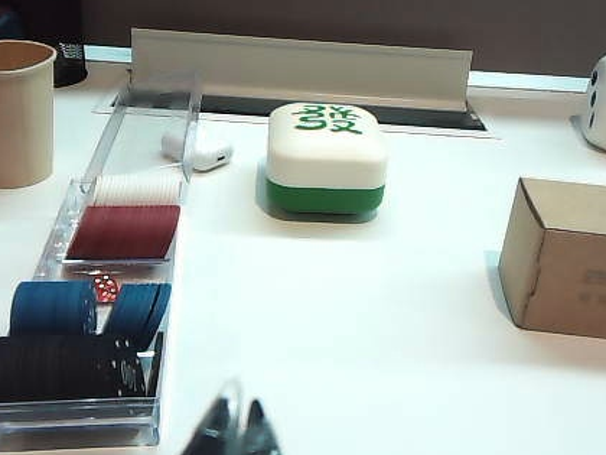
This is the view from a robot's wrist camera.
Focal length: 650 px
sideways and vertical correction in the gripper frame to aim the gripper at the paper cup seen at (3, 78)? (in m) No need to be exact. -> left by 0.19 metres, down by 0.08 metres
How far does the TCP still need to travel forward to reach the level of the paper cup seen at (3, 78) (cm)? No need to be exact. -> 35 centimetres
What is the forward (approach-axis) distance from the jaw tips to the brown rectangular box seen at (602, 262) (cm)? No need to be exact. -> 22 centimetres
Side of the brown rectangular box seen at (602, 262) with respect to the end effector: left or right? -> right
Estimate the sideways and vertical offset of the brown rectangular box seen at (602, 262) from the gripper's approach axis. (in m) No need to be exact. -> right by 0.17 metres, down by 0.14 metres
